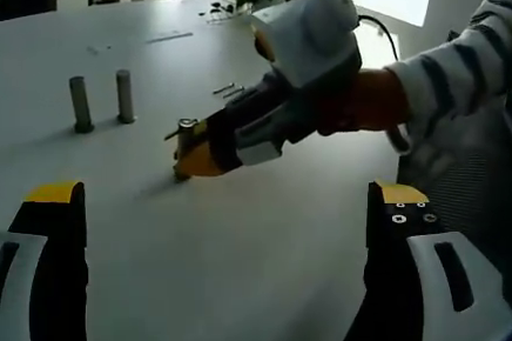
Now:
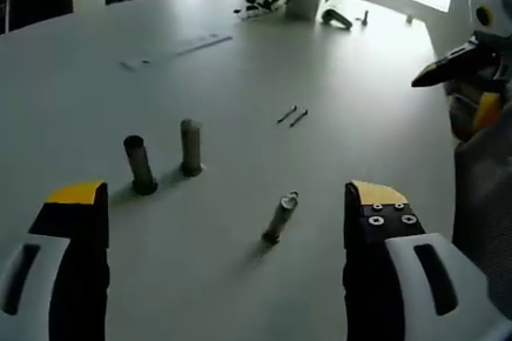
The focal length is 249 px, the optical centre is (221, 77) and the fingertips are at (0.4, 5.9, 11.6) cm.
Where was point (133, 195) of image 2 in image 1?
[73, 136]
